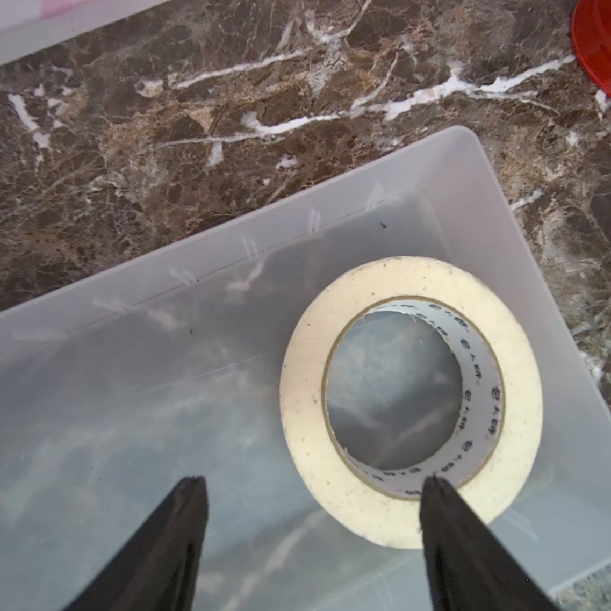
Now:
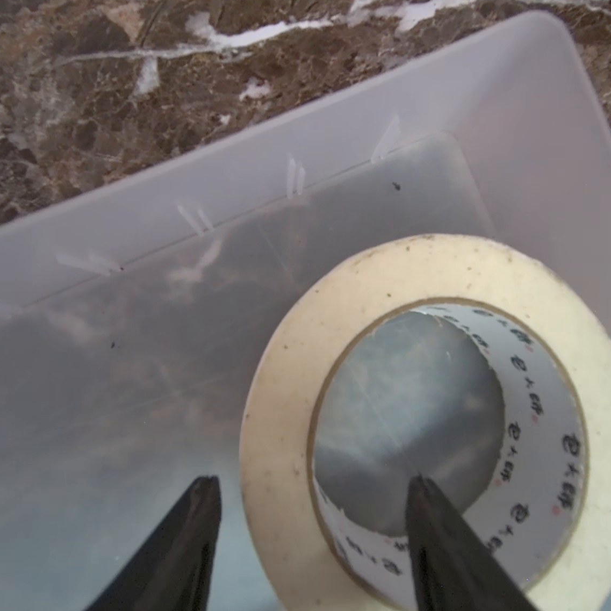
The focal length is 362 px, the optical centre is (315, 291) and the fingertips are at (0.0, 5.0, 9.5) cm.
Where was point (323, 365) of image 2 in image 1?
[330, 337]
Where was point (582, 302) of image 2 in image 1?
[499, 299]
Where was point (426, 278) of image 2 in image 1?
[397, 283]
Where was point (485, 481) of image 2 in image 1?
[449, 432]
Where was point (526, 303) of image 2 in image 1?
[462, 299]
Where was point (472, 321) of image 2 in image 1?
[432, 315]
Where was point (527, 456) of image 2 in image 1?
[473, 409]
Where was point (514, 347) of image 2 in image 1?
[460, 331]
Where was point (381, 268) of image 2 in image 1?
[368, 277]
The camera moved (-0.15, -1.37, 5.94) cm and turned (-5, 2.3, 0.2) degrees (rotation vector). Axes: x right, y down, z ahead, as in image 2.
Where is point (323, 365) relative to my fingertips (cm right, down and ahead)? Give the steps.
In image 1: (330, 337)
Lens distortion: small
With the camera's turn undone = (330, 337) rotated by (5, -2.3, -0.2) degrees = (315, 305)
Shift in y = 305 - 365 = -60 px
Pixels from centre = 305 - 291 = 14 px
Depth = (focal length * move down - pixels from centre * move ahead) / shift = (362 * (-1.37) - 14 * 5.94) / (-60) = (-495.94 - 83.16) / (-60) = -579.1 / (-60) = 9.7 cm
Right of the camera ≈ 0.2 cm
Down from the camera ≈ 1.8 cm
From the fingertips = (right, down, depth) - fingertips = (0.2, 1.8, 9.7) - (0.0, 5.0, 9.5) = (0.2, -3.2, 0.2) cm
Between the fingers? no
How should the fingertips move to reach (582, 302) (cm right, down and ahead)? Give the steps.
In image 1: (499, 299)
Lens distortion: small
With the camera's turn undone = (499, 299) rotated by (5, -2.3, -0.2) degrees = (481, 267)
Shift in x = 481 - 582 = -101 px
Pixels from centre = 481 - 315 = 166 px
Depth = (focal length * move right - pixels from centre * move ahead) / shift = (362 * (-0.15) - 166 * 5.94) / (-101) = (-54.3 - 986.04) / (-101) = -1040.34 / (-101) = 10.3 cm
Right of the camera = (x - centre x) * depth / focal length = (582 - 315) * 10.3 / 362 = 7.6 cm
Down from the camera = (y - centre y) * depth / focal length = (302 - 291) * 10.3 / 362 = 0.3 cm
From the fingertips = (right, down, depth) - fingertips = (7.6, 0.3, 10.3) - (0.0, 5.0, 9.5) = (7.6, -4.7, 0.8) cm
Between the fingers? no
